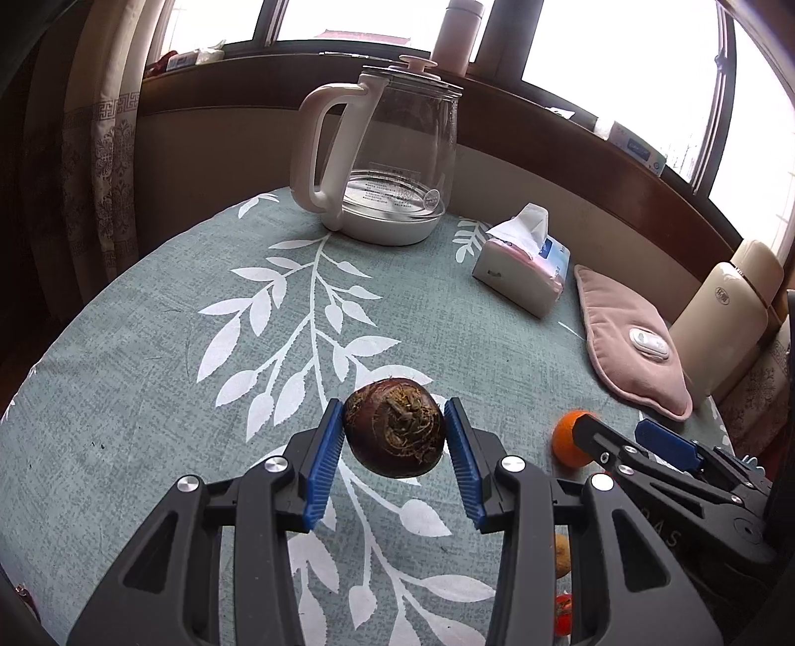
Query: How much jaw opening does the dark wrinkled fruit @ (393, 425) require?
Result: 3.7 cm
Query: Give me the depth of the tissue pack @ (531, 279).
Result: 27.8 cm
